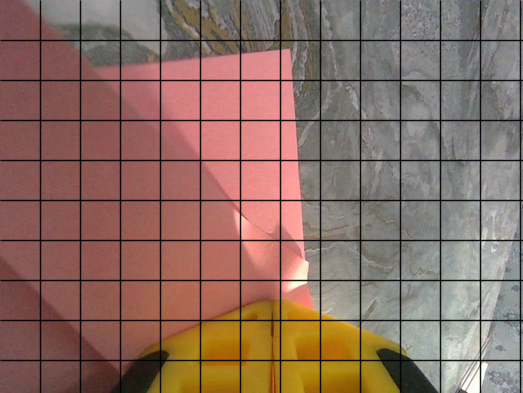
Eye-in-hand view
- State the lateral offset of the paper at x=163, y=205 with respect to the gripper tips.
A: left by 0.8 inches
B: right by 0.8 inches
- A
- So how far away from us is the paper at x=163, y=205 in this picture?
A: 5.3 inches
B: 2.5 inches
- B
